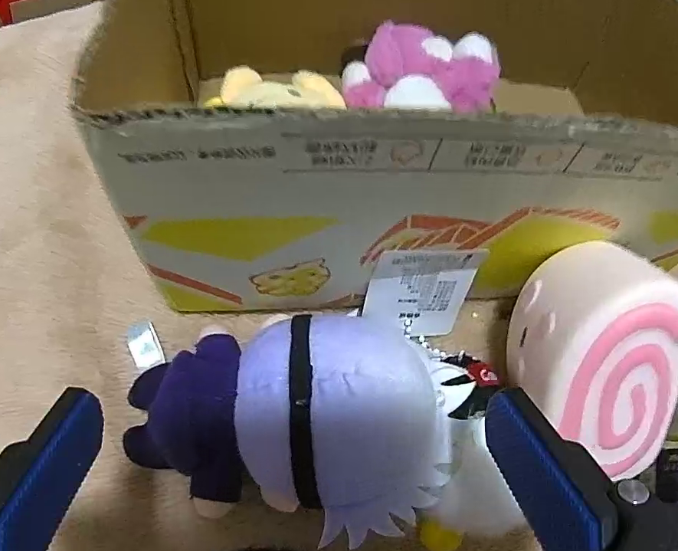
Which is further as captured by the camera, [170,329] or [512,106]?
[512,106]

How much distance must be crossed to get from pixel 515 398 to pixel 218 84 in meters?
0.215

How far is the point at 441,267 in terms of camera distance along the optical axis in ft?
0.532

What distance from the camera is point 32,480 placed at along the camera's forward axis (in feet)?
0.216

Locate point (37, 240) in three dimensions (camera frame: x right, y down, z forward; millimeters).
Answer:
(-140, -16, 188)

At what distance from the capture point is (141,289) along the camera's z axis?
18.4 cm

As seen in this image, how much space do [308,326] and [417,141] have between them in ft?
0.224

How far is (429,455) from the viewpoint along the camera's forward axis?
0.443ft

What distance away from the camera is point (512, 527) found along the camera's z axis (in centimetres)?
13.5

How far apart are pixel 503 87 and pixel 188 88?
0.593ft

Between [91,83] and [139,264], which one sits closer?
[91,83]

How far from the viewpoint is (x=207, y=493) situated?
0.441ft

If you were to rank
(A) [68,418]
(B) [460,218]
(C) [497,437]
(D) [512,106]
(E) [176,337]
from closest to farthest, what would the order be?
(A) [68,418]
(C) [497,437]
(B) [460,218]
(E) [176,337]
(D) [512,106]

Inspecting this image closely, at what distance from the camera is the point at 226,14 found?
202 millimetres

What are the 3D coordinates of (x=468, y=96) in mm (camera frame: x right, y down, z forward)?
(56, -75, 186)

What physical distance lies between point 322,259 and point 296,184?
0.042 m

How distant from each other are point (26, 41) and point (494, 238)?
32.8 cm

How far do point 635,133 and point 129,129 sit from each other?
0.121 m

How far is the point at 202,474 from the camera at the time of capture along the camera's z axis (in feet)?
0.441

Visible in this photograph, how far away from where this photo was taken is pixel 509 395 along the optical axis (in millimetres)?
104

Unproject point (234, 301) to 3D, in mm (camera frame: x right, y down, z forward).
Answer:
(-39, 10, 174)

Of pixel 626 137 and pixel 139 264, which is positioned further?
pixel 139 264

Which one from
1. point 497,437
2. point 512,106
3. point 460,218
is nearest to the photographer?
point 497,437
